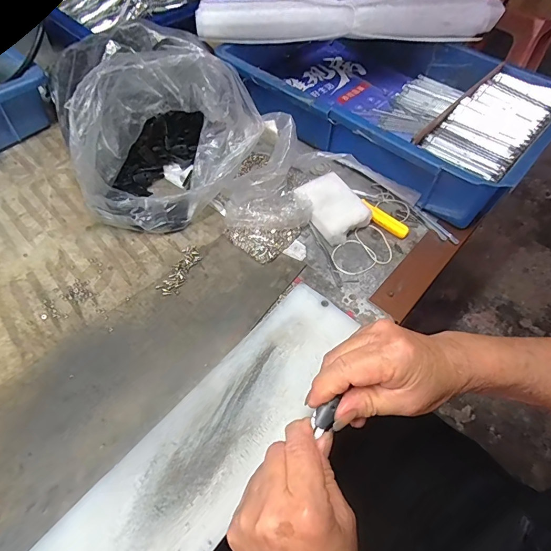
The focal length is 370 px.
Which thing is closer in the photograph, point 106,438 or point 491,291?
point 106,438

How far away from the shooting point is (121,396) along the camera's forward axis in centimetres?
31.8

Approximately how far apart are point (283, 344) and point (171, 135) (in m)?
0.306

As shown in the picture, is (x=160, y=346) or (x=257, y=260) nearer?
(x=160, y=346)

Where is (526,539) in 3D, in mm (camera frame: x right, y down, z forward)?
(156, 164, 230)

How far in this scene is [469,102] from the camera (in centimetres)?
46.3

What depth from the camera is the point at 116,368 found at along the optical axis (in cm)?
33.1

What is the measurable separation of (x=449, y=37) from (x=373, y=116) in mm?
152

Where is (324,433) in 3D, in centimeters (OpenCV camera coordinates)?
(3.3, 10.6, 24.8)

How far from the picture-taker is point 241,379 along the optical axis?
32.3cm

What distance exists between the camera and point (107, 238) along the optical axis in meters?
0.412

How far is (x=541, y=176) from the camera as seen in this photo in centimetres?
141.9

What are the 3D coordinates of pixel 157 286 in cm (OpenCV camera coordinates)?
(-12.1, 1.2, 38.1)

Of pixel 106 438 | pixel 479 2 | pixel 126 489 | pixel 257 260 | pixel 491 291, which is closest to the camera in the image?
pixel 126 489

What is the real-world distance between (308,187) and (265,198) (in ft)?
0.173

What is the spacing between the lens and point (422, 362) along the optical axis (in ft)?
0.775

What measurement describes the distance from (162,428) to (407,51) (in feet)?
2.172

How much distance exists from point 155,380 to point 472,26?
63.1 cm

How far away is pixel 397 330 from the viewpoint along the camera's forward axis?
0.808 feet

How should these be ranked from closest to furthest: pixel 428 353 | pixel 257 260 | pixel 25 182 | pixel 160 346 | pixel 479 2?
1. pixel 428 353
2. pixel 160 346
3. pixel 257 260
4. pixel 25 182
5. pixel 479 2

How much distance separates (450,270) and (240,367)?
1.021 meters

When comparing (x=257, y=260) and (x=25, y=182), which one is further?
(x=25, y=182)

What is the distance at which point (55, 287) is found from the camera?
37.5 cm
